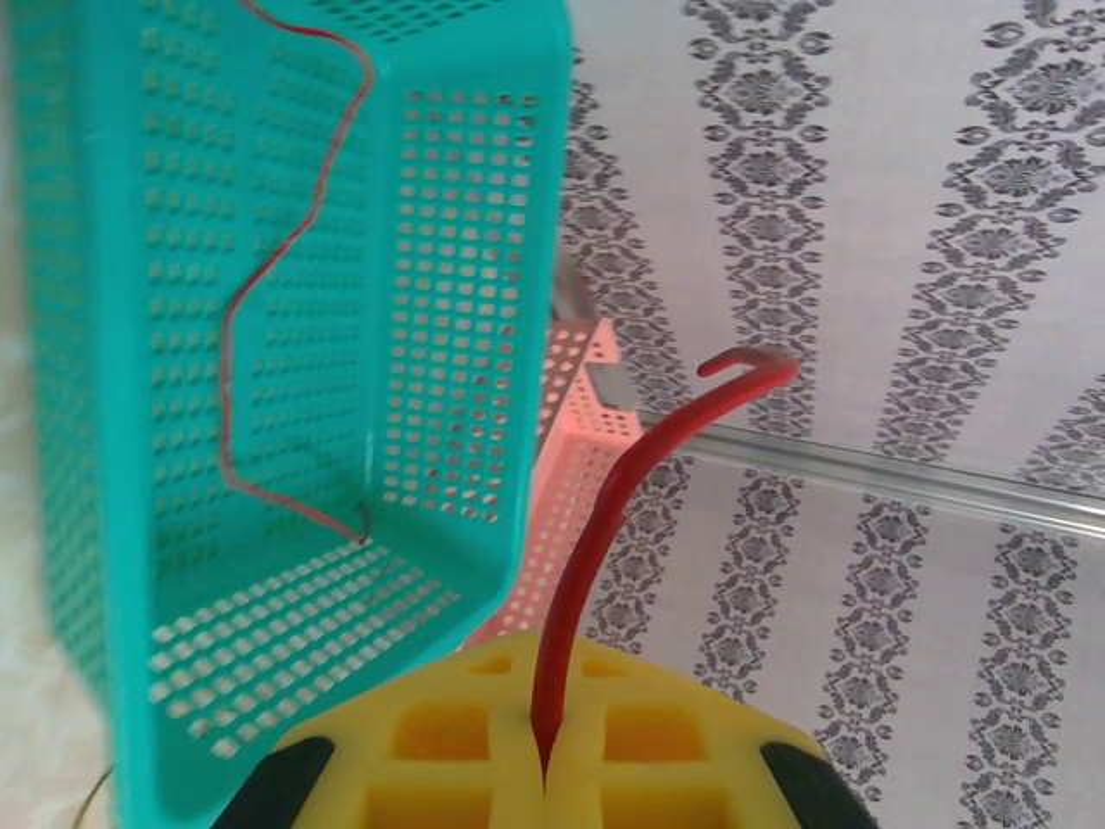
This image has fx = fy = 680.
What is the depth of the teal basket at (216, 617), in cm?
33.2
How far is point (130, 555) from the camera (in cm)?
19.1
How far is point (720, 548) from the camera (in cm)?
80.7
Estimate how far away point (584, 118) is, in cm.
42.9
